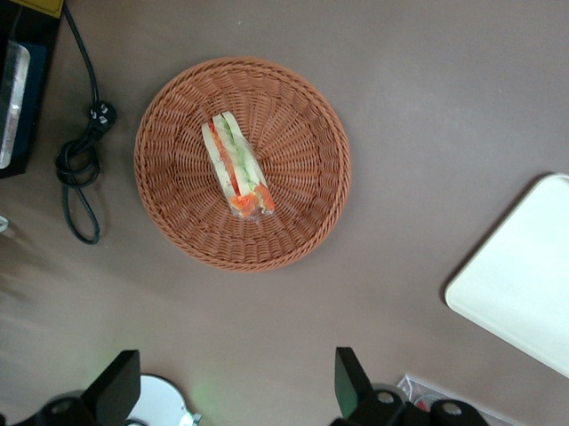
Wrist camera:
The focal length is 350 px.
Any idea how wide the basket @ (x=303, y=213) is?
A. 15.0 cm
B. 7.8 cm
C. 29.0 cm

C. 29.0 cm

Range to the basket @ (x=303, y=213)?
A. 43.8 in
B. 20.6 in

B. 20.6 in

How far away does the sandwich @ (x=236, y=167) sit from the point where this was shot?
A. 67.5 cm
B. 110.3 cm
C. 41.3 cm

C. 41.3 cm

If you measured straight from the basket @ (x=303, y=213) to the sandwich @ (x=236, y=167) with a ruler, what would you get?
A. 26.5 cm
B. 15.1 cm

B. 15.1 cm

